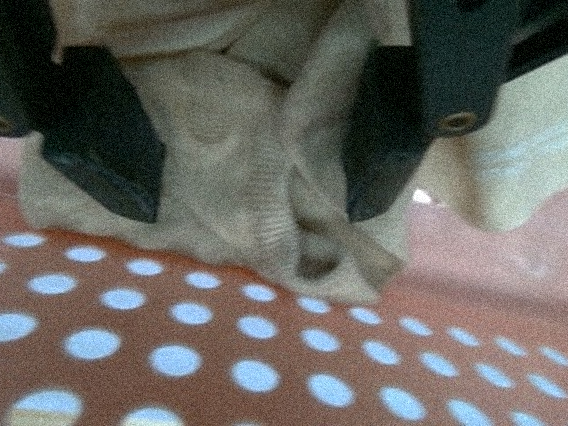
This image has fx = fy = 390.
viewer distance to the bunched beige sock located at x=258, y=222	8.5 cm
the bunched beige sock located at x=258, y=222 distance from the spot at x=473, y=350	6.8 cm
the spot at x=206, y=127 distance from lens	8.5 cm
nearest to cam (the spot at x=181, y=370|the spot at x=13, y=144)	The spot at x=181, y=370
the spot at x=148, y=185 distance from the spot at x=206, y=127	1.8 cm
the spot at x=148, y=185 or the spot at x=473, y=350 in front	The spot at x=148, y=185
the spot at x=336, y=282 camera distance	8.5 cm
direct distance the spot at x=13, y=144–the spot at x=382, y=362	11.5 cm
